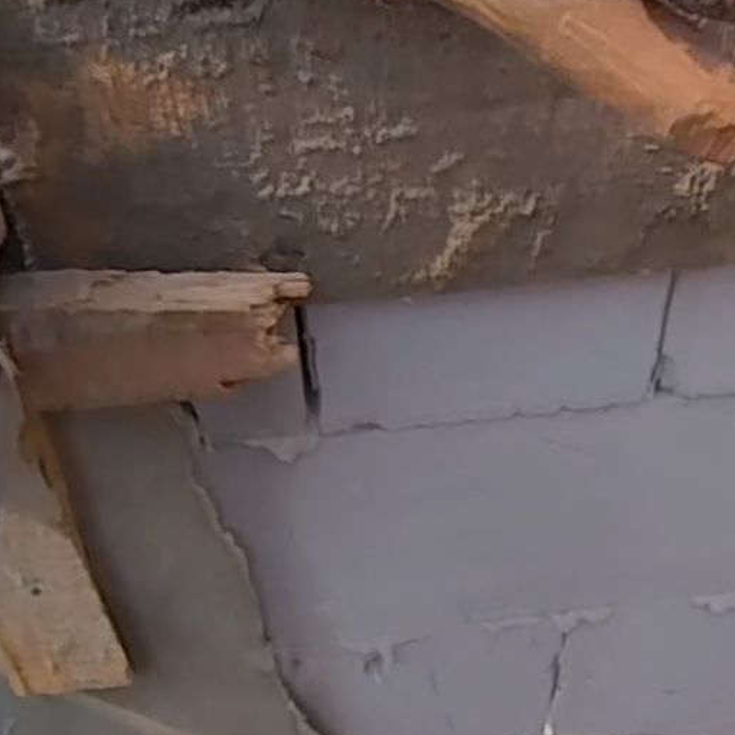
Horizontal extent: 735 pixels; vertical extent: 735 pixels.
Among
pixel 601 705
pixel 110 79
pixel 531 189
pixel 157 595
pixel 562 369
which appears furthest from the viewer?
pixel 601 705

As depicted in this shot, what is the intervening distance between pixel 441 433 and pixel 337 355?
0.09 metres

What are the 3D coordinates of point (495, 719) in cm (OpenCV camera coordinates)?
(10.5, 29.1, 75.7)

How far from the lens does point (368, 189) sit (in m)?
0.42

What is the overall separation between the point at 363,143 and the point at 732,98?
17.3 cm

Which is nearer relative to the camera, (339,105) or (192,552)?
(339,105)

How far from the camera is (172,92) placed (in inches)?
15.02

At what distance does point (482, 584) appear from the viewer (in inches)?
25.42

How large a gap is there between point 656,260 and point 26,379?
296mm

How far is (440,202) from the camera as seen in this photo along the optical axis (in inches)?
16.70

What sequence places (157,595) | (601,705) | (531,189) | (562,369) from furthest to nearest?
1. (601,705)
2. (157,595)
3. (562,369)
4. (531,189)

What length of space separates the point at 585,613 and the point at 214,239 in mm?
410

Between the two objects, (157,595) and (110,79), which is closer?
(110,79)

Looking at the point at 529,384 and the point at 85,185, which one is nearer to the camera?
the point at 85,185

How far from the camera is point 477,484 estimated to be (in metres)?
0.58

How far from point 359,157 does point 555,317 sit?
14.8 centimetres

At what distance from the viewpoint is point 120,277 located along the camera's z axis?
413 millimetres

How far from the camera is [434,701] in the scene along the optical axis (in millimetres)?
727

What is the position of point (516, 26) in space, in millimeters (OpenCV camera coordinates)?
(42, -96, 273)

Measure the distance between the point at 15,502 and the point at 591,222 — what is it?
33.6 centimetres

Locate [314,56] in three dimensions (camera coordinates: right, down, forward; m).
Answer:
(-0.020, -0.121, 0.377)

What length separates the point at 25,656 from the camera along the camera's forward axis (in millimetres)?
597

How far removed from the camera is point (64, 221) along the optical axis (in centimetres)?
41.8
